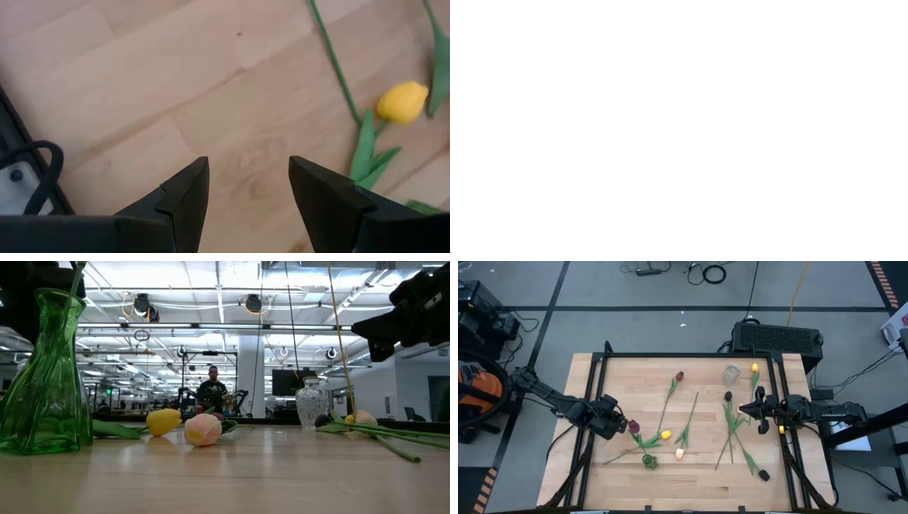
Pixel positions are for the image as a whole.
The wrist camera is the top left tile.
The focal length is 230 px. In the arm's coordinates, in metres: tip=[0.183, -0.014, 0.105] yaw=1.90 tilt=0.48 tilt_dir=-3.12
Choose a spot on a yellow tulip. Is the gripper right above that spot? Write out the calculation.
Yellow tulip: pixel (402, 102)
Spot straight below the gripper: (218, 160)
Gap right in the picture ≈ 0.179 m
Gap up in the picture ≈ 0.057 m
Picture right, in the arm's axes = (cos(yaw), sin(yaw)) = (cos(1.90), sin(1.90)) = (-0.323, 0.946)
Picture up, in the arm's axes = (-sin(yaw), cos(yaw)) = (-0.946, -0.323)
Move = gap right × picture right + gap up × picture up = 0.179 × (-0.323, 0.946) + 0.057 × (-0.946, -0.323) = (-0.112, 0.151) m
Target = tip + move = (0.183, -0.014) + (-0.112, 0.151) = (0.071, 0.137) m
Length of the move = √((-0.112)² + 0.151²) = 0.188 m
Lined up (within 0.02 m)? 0.188 ≥ 0.02, so no
